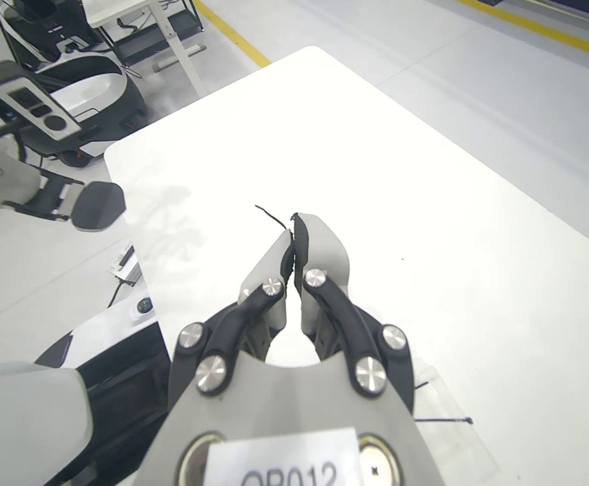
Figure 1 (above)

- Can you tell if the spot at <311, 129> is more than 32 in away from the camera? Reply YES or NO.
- NO
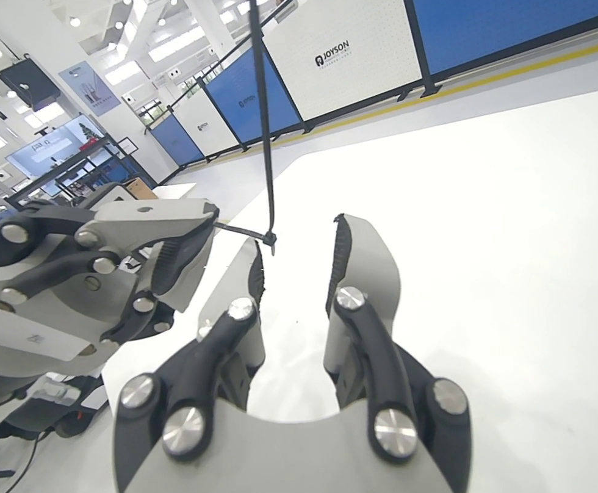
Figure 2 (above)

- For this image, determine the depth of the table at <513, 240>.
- 9.1 in
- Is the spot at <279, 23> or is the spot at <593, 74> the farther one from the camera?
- the spot at <279, 23>
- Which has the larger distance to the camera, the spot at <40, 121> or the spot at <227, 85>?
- the spot at <40, 121>
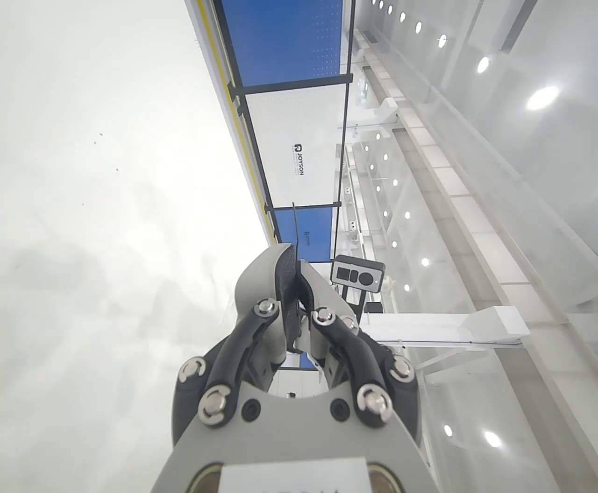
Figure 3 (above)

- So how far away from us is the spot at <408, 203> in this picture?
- 184.2 in
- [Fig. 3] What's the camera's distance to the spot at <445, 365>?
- 146.8 in
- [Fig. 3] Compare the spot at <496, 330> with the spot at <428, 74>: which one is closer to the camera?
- the spot at <496, 330>
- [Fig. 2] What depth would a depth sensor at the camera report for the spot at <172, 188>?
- 62.1 in
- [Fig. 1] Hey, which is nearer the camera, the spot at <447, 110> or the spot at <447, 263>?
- the spot at <447, 263>
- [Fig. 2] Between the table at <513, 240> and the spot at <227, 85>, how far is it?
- 142.9 in
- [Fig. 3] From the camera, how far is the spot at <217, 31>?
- 62.9 in
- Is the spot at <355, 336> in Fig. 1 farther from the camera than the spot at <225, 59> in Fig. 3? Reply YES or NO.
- NO
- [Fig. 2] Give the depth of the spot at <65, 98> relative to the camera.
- 141.1 in
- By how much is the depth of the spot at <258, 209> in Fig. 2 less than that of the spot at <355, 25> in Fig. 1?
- 38.9 in
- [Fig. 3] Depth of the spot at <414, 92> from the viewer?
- 184.4 in
